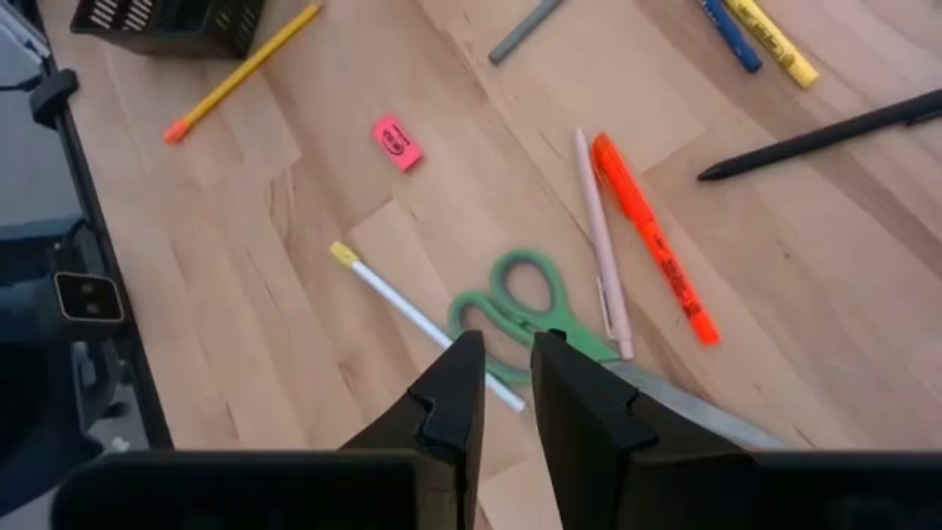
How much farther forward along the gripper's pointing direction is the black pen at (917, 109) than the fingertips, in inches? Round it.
approximately 6 in

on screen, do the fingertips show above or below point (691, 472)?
above

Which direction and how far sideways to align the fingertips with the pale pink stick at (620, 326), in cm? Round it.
right 8 cm

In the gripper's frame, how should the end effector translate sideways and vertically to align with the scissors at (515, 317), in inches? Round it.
right 1 in, then down 3 in

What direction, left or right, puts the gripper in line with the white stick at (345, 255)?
left

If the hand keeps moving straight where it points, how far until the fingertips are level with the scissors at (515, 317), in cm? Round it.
approximately 16 cm

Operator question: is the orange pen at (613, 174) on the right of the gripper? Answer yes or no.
yes

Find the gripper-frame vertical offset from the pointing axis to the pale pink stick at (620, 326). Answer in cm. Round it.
down 7 cm

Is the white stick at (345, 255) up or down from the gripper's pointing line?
down

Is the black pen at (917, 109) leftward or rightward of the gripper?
right

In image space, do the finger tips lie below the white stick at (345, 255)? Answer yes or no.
yes

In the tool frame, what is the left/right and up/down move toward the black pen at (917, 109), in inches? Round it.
right 9 in, then up 2 in

